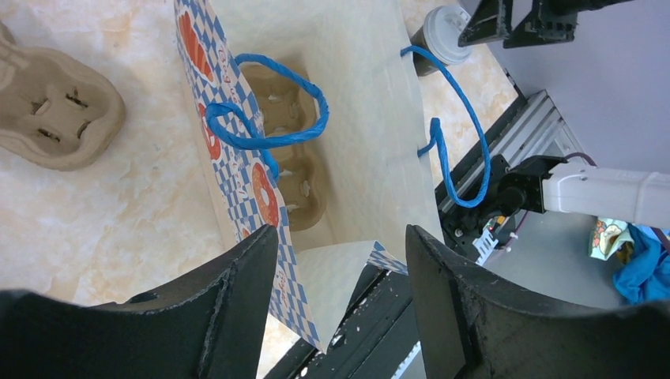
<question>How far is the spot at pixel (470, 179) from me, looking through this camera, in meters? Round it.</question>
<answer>About 0.62 m</answer>
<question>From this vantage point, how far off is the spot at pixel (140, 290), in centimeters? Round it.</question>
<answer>About 40 cm</answer>
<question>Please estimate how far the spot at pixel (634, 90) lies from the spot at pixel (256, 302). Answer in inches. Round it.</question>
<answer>About 31 in</answer>
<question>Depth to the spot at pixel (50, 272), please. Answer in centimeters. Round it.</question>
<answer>About 37 cm</answer>
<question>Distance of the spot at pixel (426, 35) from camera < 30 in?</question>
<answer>Yes</answer>
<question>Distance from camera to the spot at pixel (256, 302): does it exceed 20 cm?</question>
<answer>No</answer>
